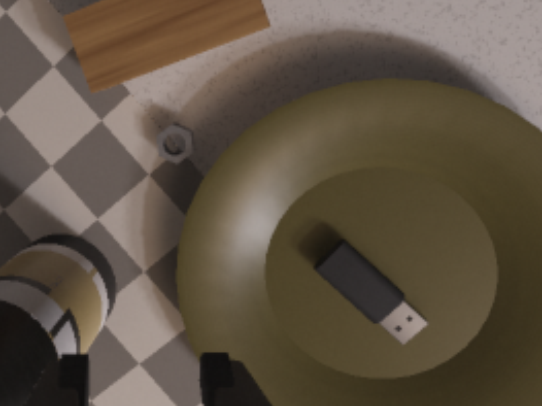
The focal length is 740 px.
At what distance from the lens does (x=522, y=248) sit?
27.1 cm

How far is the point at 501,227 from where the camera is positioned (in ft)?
0.891

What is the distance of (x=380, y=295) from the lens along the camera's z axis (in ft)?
0.893

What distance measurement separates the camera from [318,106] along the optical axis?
25.5cm

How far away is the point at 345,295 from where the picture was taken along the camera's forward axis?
0.274m

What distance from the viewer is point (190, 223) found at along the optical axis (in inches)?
10.42

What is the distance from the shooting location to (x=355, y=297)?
27.3 cm

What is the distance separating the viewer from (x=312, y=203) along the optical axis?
274 mm

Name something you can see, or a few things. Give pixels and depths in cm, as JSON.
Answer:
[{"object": "nut", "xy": [163, 143], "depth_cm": 26.9}, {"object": "block", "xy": [167, 19], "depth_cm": 24.2}, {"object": "USB stick", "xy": [369, 291], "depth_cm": 27.2}, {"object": "plate", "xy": [429, 229], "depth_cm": 27.5}]
